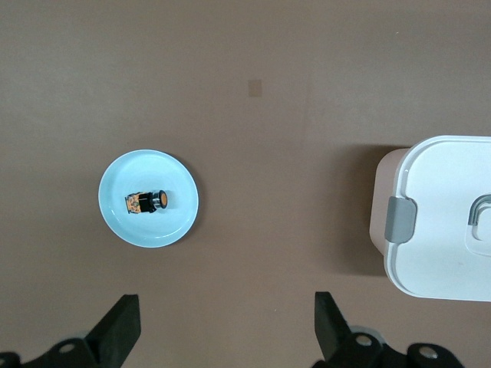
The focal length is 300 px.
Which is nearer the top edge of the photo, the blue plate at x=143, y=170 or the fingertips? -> the blue plate at x=143, y=170
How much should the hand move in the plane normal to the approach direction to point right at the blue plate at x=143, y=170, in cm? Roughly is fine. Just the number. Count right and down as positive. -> (-18, -6)
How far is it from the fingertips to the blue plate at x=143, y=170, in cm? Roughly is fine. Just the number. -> 44
